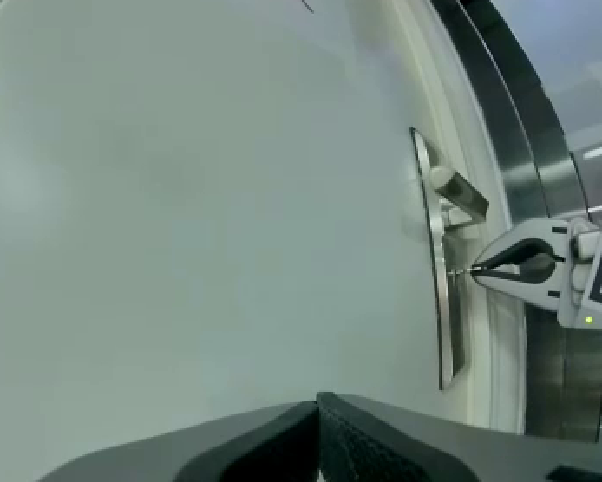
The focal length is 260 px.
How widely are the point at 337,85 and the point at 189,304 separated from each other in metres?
0.24

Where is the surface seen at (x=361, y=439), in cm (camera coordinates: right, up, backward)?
(1.9, -6.3, -6.8)

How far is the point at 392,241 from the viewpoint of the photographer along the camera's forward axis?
24.3 cm

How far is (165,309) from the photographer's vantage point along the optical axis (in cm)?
11.8

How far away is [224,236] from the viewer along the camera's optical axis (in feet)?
0.48

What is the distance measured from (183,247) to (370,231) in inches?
6.12

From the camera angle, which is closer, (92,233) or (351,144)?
(92,233)

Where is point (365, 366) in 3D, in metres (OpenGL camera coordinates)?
(0.051, -0.099, -0.187)

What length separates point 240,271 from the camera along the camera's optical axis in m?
0.15

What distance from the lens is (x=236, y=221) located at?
0.15 metres

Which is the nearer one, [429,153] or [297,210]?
[297,210]

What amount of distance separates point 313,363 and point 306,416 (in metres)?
0.08

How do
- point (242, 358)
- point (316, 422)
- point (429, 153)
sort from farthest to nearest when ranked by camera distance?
point (429, 153) > point (242, 358) > point (316, 422)

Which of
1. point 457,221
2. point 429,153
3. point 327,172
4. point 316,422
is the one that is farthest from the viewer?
point 429,153

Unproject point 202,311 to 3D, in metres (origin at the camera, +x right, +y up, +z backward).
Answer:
(-0.052, -0.036, -0.129)

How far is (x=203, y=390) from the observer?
11.8 centimetres

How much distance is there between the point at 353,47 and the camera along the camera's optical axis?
0.957 feet

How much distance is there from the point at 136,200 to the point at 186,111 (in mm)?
65

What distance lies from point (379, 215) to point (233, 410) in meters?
0.20

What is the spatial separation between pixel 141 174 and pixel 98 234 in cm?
3.9

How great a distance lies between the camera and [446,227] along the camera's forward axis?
0.975ft

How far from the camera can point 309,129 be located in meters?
0.21

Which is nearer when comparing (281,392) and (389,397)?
(281,392)
